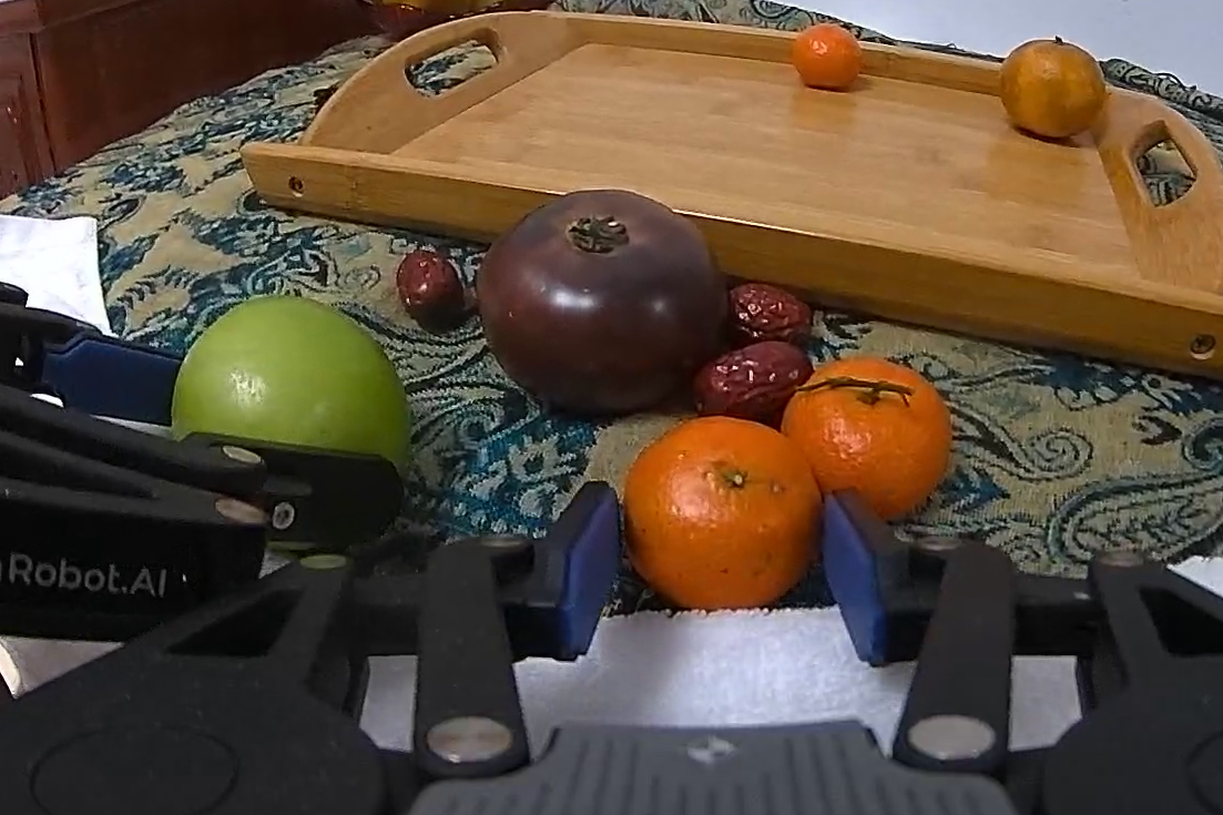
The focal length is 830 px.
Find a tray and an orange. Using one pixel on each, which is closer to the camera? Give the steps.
Tray: at (899, 199), depth ~ 30.3 cm
Orange: at (721, 499), depth ~ 14.3 cm
Comparison: 14.3 < 30.3
Closer to the camera: orange
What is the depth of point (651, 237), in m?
0.210
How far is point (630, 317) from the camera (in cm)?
19.8
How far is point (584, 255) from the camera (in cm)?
20.4
